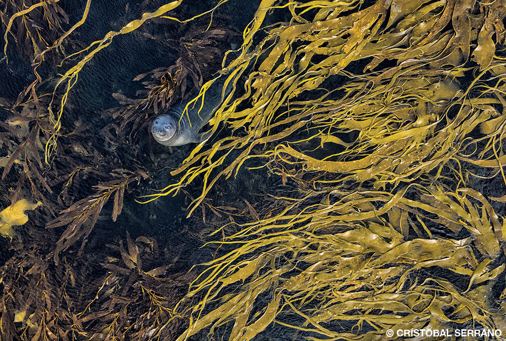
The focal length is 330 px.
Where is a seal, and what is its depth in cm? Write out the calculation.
Pixel: (190, 122)
Edge pixels: (158, 142), (231, 84)
Apparent span = sqrt((231 - 158)^2 + (142 - 84)^2) = 93 px
Real span ≈ 85.0 cm
Depth = focal length * real span / apparent span = 330 * 85.0 / 93 = 301.6 cm
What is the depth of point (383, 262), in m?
3.13
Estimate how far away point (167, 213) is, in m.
3.11
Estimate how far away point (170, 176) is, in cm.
308.7
